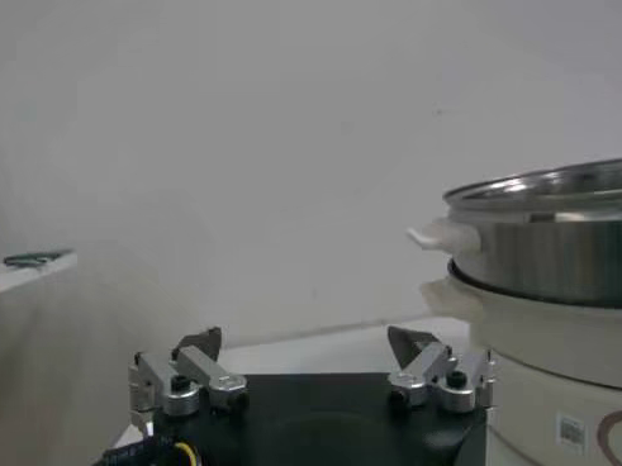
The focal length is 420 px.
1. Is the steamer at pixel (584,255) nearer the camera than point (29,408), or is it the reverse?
Going with the steamer at pixel (584,255).
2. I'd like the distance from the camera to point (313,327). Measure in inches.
The depth is 27.6in.
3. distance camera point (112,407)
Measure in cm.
Maybe 72.2cm.
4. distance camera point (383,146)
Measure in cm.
Close to 66.3cm.
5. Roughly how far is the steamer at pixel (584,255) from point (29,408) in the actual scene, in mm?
About 880mm.
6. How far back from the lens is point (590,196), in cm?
Close to 27.0cm.
